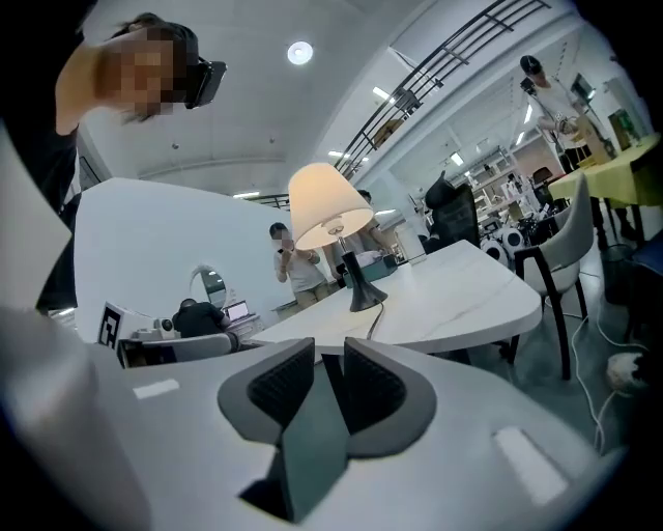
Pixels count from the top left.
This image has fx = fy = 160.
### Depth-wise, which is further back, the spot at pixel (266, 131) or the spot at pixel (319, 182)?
the spot at pixel (266, 131)

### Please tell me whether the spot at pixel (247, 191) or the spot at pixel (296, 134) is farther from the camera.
the spot at pixel (247, 191)

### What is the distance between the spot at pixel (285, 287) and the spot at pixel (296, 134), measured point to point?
4.93 m

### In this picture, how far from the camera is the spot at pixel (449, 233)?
0.90 m

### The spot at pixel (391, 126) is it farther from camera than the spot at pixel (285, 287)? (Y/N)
Y

